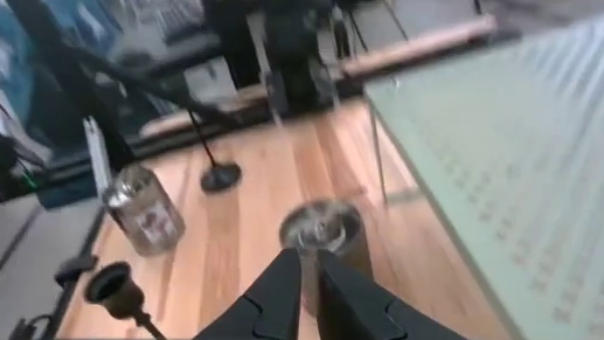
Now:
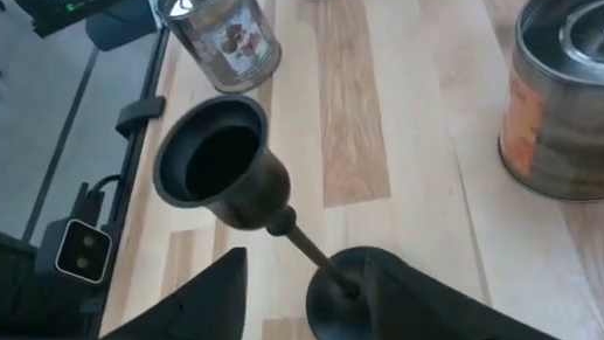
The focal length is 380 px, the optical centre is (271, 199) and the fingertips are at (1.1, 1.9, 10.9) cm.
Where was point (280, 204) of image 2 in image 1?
[137, 307]
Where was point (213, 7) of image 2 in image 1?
[137, 202]
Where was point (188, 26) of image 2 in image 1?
[120, 212]
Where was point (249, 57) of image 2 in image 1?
[160, 232]
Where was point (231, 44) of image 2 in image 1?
[148, 224]
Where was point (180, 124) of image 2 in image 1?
[99, 273]
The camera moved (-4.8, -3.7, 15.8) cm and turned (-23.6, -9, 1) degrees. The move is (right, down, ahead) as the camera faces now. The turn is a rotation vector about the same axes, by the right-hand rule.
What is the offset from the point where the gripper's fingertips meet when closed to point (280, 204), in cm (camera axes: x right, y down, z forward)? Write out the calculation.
Match in image 1: (137, 307)
Lens distortion: small
With the camera's turn undone = (137, 307) rotated by (23.6, 9, -1) degrees = (205, 148)
Parallax in x = 205 - 280 = -75 px
Pixels from centre = 205 - 271 = -66 px
Depth = (focal length × move right - pixels from centre × move ahead) / parallax = (380 × (-4.8) - (-66) × 15.8) / (-75) = (-1824 - (-1042.8)) / (-75) = -781.2 / (-75) = 10.4 cm
Right of the camera = (x - centre x) × depth / focal length = (280 - 271) × 10.4 / 380 = 0.2 cm
Down from the camera = (y - centre y) × depth / focal length = (204 - 199) × 10.4 / 380 = 0.1 cm
Offset = (right, down, depth) - fingertips = (0.2, 0.1, 10.4) - (1.1, 1.9, 10.9) = (-0.9, -1.8, -0.5) cm
Is that point where the fingertips would close? maybe
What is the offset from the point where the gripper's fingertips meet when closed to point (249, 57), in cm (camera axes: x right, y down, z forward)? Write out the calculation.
Match in image 1: (160, 232)
Lens distortion: small
With the camera's turn undone = (160, 232) rotated by (23.6, 9, -1) degrees = (219, 74)
Parallax in x = 219 - 249 = -30 px
Pixels from centre = 219 - 271 = -52 px
Depth = (focal length × move right - pixels from centre × move ahead) / parallax = (380 × (-4.8) - (-52) × 15.8) / (-30) = (-1824 - (-821.6)) / (-30) = -1002.4 / (-30) = 33.4 cm
Right of the camera = (x - centre x) × depth / focal length = (249 - 271) × 33.4 / 380 = -1.9 cm
Down from the camera = (y - centre y) × depth / focal length = (57 - 199) × 33.4 / 380 = -12.5 cm
Offset = (right, down, depth) - fingertips = (-1.9, -12.5, 33.4) - (1.1, 1.9, 10.9) = (-3.0, -14.4, 22.5) cm
Is that point where the fingertips would close? no
